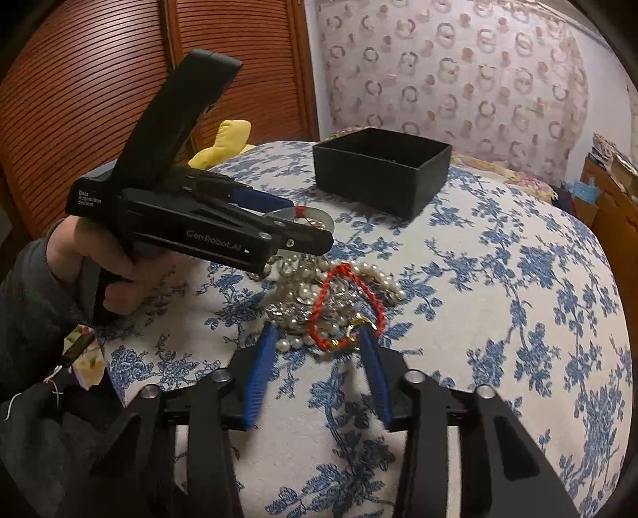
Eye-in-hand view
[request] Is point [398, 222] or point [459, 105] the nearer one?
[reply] Point [398, 222] is closer.
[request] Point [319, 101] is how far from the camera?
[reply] Roughly 1.921 meters from the viewpoint.
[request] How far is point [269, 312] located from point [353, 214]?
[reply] approx 0.137 meters
